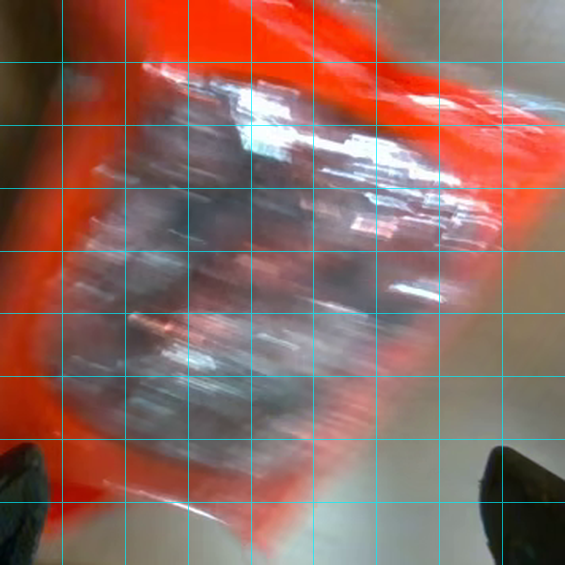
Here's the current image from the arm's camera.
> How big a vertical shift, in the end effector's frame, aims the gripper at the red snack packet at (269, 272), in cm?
1.2 centimetres up
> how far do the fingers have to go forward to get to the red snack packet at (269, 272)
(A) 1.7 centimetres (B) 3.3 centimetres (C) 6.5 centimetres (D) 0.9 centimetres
(C)
